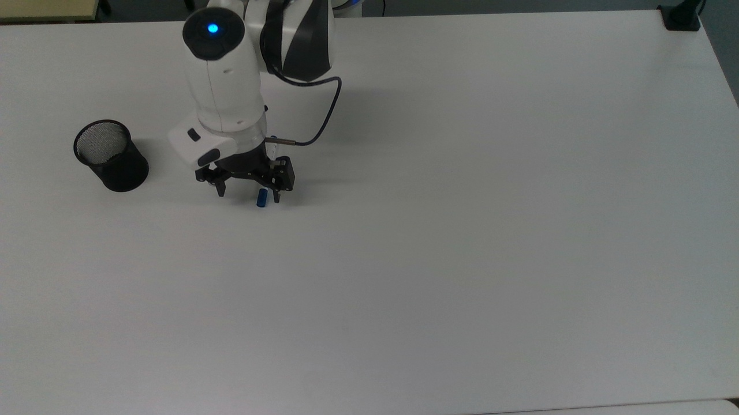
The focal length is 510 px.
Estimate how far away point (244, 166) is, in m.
0.732
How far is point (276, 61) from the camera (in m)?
0.656
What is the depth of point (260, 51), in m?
0.645
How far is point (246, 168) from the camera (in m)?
0.737
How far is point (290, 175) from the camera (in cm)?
80.6
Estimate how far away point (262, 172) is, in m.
0.783
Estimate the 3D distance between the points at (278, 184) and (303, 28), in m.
0.270
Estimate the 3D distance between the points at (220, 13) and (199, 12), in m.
0.023
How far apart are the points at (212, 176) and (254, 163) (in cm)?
11.4
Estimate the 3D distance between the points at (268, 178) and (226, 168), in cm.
8.2
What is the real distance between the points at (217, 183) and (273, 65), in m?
0.243
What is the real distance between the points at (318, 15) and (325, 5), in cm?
1.7
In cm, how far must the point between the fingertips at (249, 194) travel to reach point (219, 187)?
5.2
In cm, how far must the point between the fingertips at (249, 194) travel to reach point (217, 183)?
6.3
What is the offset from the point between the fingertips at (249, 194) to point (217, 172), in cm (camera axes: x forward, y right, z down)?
-4.0, -4.2, -3.4
